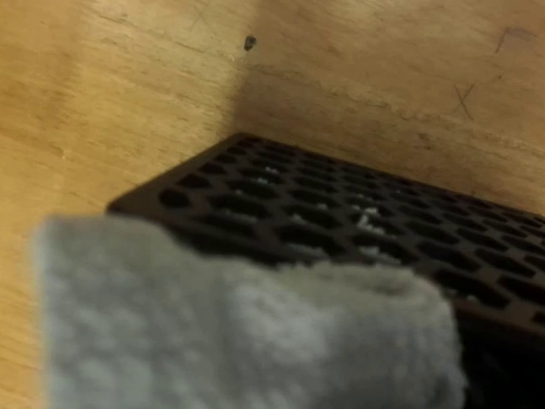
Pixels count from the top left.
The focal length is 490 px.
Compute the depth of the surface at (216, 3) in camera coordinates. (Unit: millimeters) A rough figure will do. 202 mm
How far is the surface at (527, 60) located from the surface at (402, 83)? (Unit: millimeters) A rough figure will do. 47 mm
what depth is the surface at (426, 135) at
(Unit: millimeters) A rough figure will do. 206 mm
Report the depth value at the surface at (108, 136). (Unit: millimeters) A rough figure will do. 221 mm
